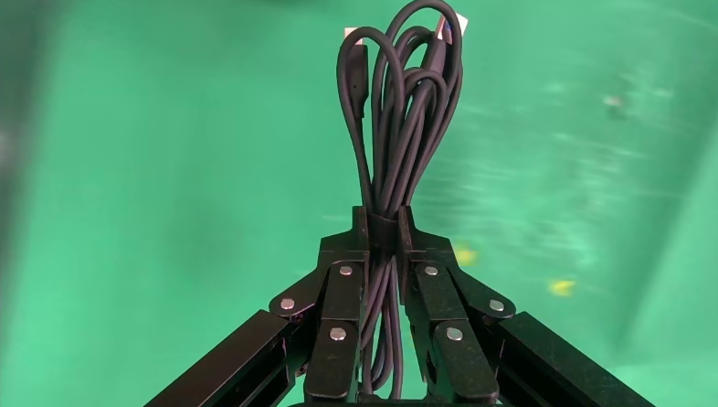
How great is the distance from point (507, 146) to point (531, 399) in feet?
0.515

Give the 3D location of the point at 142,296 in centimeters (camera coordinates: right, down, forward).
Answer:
(-15.5, 6.7, 28.1)

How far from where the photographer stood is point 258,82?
0.247 metres

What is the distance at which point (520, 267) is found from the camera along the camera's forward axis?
0.229 metres

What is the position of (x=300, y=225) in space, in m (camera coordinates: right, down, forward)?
(-0.037, 0.014, 0.253)

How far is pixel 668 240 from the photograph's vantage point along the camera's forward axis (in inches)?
8.32

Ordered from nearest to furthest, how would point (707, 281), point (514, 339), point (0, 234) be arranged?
point (514, 339) → point (707, 281) → point (0, 234)

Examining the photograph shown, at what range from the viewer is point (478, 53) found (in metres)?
0.219

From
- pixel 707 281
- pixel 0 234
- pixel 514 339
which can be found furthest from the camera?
pixel 0 234

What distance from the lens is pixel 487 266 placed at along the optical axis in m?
0.233

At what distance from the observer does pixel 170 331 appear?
0.281 m

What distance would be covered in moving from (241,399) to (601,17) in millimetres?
238

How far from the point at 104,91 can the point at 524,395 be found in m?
0.299

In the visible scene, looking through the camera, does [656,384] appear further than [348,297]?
Yes

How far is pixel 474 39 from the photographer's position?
0.719 ft

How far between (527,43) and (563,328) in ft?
0.531

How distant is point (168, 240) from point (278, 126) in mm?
112

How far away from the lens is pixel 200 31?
0.250 metres

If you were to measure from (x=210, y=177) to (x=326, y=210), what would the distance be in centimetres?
8.1

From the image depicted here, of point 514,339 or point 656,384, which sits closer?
point 514,339

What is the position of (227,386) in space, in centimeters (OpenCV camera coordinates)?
(-2.7, 3.8, 8.1)

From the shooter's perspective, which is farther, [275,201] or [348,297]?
[275,201]

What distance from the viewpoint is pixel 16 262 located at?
0.296 m
